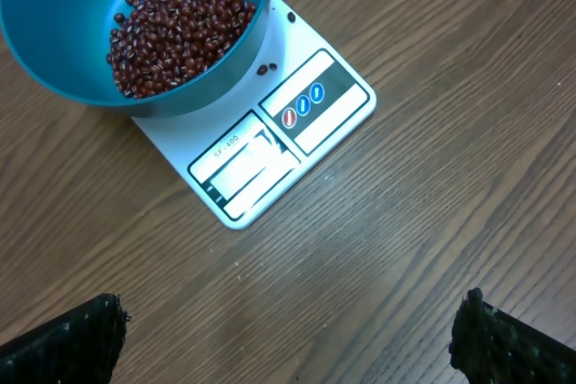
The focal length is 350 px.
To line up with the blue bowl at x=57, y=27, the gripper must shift left.
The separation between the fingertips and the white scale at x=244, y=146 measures 7 inches.
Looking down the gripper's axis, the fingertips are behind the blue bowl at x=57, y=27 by 7 inches.
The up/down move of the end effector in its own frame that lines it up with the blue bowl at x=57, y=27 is 3 inches up.
